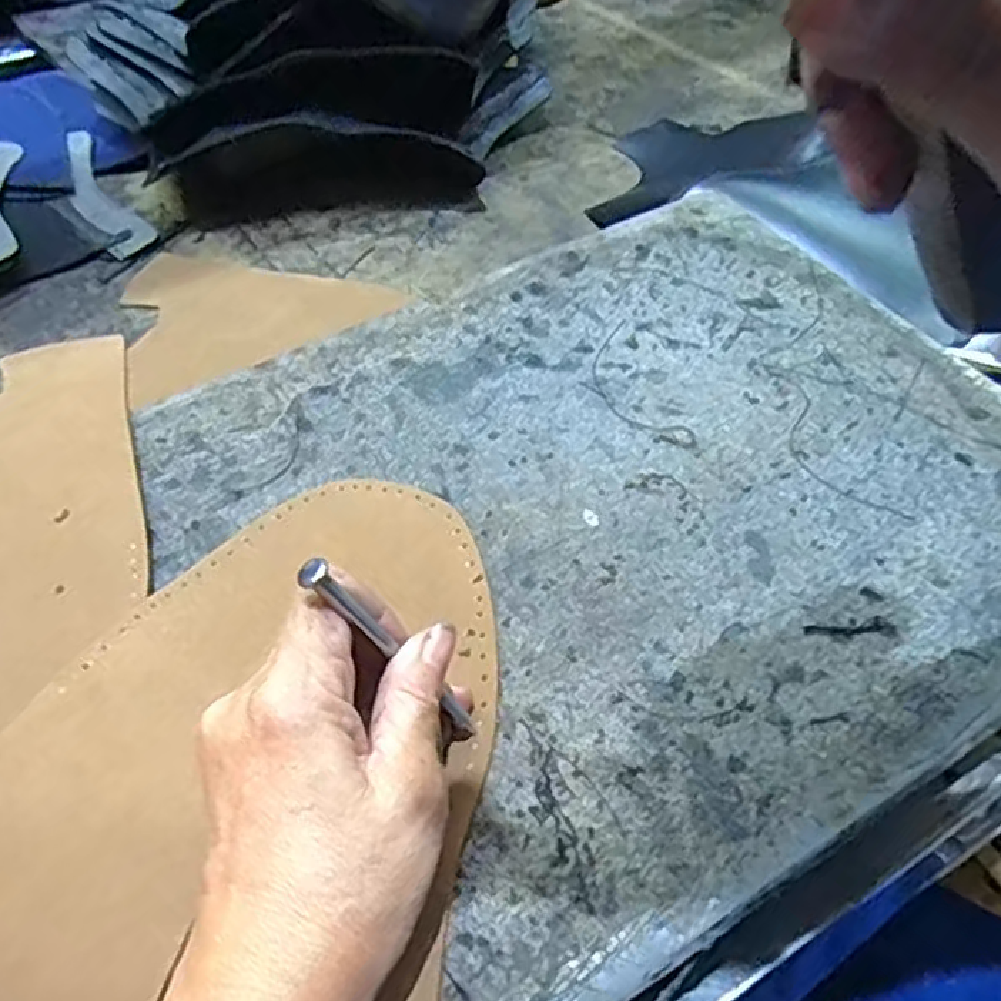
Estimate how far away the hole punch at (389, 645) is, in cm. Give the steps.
Edges: (302, 564), (474, 729)
Actual span ≈ 7.1 cm
Apparent span = √((474 − 302)² + (729 − 564)²) = 238 px
Focal length ≈ 870 px
Depth = focal length × actual span / apparent span = 870 × 7.1 / 238 = 26.0 cm
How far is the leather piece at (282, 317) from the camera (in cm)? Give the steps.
Edges: (130, 400), (408, 297)
Actual span ≈ 20.2 cm
Apparent span = √((408 − 130)² + (400 − 297)²) = 296 px
Depth = focal length × actual span / apparent span = 870 × 20.2 / 296 = 59.4 cm
